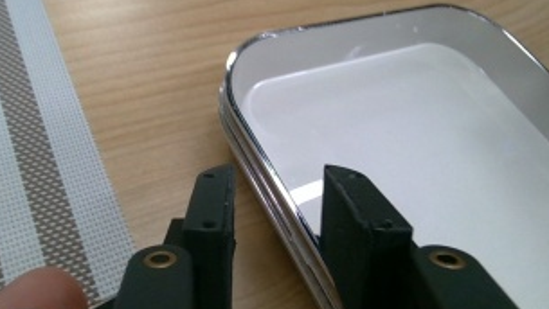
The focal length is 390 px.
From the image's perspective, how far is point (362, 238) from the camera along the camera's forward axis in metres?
0.075

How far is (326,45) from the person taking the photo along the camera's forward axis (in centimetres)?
17.2

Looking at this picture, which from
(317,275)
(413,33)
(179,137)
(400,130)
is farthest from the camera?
(413,33)

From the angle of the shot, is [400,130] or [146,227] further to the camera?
[400,130]

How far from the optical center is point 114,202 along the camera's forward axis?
0.418 feet

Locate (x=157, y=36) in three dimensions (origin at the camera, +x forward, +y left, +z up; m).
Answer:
(0.176, 0.053, 0.053)

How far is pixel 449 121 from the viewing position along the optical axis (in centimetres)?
19.0

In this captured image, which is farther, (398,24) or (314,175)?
(398,24)

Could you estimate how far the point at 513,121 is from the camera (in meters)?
0.202

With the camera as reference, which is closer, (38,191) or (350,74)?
(38,191)

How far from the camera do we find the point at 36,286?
75mm

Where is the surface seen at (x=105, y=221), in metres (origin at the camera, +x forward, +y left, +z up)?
(0.123, 0.055, -0.022)

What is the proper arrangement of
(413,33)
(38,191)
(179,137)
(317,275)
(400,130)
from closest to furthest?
1. (317,275)
2. (38,191)
3. (179,137)
4. (400,130)
5. (413,33)

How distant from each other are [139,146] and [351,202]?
0.090m

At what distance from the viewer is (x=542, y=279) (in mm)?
160

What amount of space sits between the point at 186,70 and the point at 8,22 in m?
0.075

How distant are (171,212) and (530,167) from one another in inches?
6.48

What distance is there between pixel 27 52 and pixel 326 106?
124mm

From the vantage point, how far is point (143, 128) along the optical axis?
0.147 m

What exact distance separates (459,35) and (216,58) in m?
0.124

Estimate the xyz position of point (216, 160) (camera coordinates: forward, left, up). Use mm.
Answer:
(149, 22, -3)

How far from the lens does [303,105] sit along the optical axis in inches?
6.64

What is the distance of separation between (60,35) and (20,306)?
12.7cm
